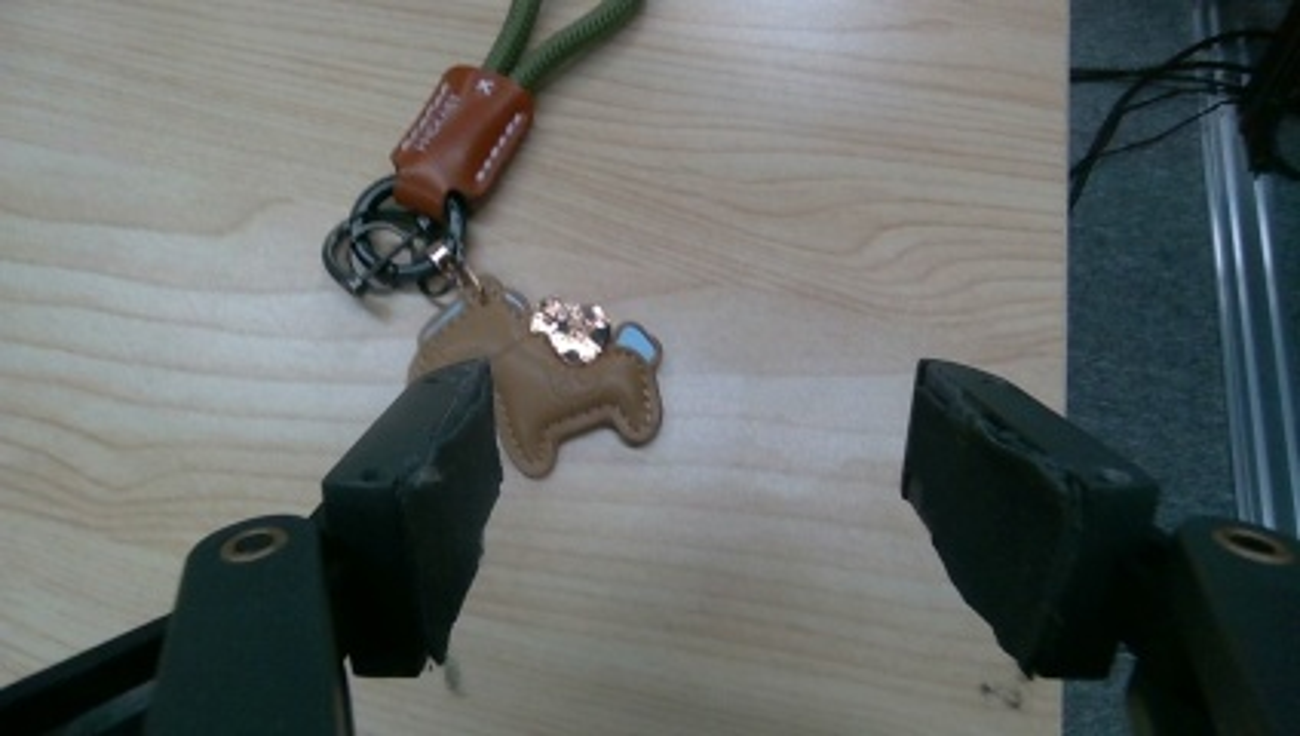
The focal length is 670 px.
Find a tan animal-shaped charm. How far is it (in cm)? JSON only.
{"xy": [565, 397], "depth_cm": 14.7}
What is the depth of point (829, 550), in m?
0.145
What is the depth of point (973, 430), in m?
0.081
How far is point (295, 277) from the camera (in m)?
0.158
